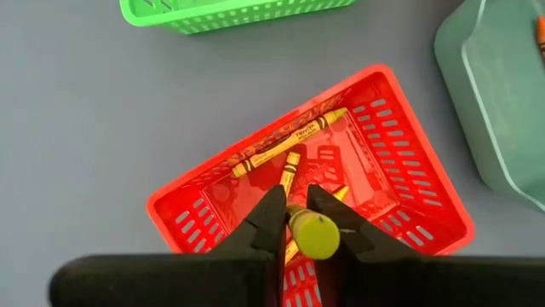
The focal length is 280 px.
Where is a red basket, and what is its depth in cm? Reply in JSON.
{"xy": [371, 154], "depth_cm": 20.4}
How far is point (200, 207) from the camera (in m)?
0.194
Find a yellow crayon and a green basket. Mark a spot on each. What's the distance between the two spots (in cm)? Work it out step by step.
Yellow crayon: pixel (326, 119), depth ≈ 19.4 cm
Green basket: pixel (193, 16), depth ≈ 14.4 cm
Offset in the image plane ≈ 9.2 cm
Depth offset = 19.4 - 14.4 = 5.0 cm
Total distance = sqrt(offset in the image plane^2 + depth offset^2) = sqrt(9.2^2 + 5.0^2) = 10.5 cm
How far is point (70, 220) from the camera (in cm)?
21.1
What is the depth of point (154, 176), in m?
0.208
